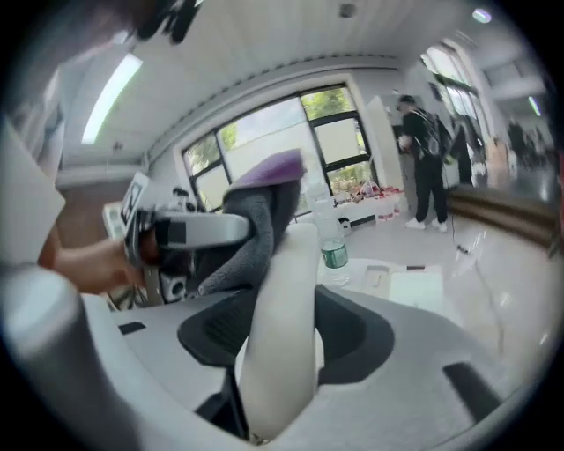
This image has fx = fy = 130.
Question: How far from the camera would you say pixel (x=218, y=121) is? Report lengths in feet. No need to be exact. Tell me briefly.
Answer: About 7 ft from the camera.

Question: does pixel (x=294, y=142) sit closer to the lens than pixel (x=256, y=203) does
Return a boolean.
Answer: false

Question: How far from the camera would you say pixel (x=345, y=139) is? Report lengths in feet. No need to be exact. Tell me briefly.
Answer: Around 7 ft.

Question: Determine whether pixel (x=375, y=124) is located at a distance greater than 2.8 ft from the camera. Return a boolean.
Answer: true

